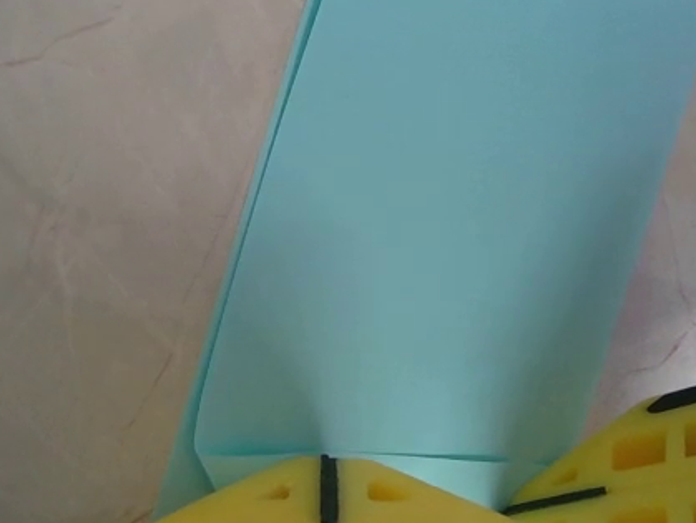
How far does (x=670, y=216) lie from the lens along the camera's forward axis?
0.15 meters

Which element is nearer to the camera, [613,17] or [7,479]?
[7,479]

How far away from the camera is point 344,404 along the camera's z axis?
0.313ft

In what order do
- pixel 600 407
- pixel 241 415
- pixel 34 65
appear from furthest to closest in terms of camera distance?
1. pixel 600 407
2. pixel 241 415
3. pixel 34 65

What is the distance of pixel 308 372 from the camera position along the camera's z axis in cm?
9.0

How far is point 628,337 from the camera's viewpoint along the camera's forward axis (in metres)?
0.15

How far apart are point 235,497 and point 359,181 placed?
4.3 centimetres

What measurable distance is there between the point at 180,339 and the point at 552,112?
2.93 inches

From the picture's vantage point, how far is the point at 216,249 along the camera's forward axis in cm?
7.7

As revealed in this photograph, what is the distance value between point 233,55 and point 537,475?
0.10m

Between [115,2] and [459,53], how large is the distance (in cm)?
5.1

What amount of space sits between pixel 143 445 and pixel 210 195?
3.1 cm

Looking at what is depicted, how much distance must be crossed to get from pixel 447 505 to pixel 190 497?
32 millimetres

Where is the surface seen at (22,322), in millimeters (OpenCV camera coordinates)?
(-33, 6, 65)

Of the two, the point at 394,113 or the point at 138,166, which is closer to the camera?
the point at 138,166

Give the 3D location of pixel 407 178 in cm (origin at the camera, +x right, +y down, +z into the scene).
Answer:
(0.9, -1.2, 9.4)

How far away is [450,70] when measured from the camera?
95 mm

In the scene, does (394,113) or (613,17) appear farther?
(613,17)

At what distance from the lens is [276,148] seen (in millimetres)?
79

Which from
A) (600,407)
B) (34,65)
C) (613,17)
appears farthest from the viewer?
(600,407)

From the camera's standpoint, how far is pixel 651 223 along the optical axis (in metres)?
0.14

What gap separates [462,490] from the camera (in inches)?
4.65

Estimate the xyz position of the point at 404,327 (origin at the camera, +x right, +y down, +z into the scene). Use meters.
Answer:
(0.009, 0.010, 0.100)
